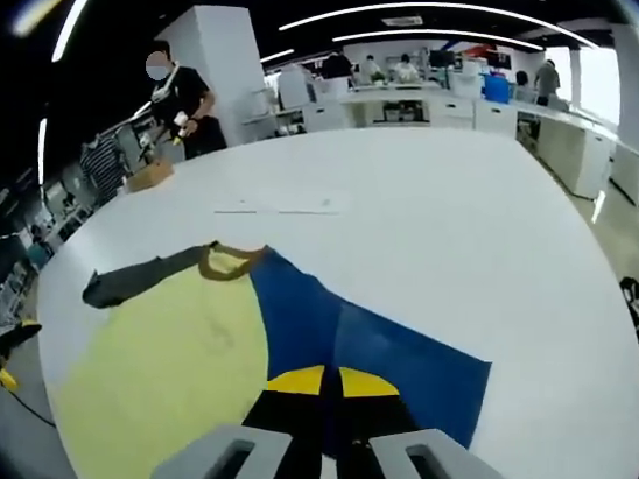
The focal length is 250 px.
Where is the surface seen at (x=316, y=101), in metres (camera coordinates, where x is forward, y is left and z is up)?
(2.113, 0.035, 1.325)

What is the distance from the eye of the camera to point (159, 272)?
0.369 m

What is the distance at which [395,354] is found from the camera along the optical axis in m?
0.176

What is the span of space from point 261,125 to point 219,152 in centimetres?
193.6

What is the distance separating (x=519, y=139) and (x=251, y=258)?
13.842ft

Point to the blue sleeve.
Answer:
[362,343]

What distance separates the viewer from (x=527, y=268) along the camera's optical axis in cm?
21.7

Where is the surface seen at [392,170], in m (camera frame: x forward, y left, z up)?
(0.492, -0.153, 0.146)

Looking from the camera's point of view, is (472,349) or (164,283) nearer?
(472,349)

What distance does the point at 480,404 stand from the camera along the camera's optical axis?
126 millimetres

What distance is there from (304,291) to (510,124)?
7.334 ft

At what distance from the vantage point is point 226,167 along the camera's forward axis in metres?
0.822

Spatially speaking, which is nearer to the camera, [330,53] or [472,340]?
[472,340]

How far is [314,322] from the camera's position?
0.756 ft

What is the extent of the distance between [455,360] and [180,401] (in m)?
0.257

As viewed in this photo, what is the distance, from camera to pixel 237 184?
0.630 m

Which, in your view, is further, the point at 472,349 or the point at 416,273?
the point at 416,273

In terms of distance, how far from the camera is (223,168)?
83.3cm
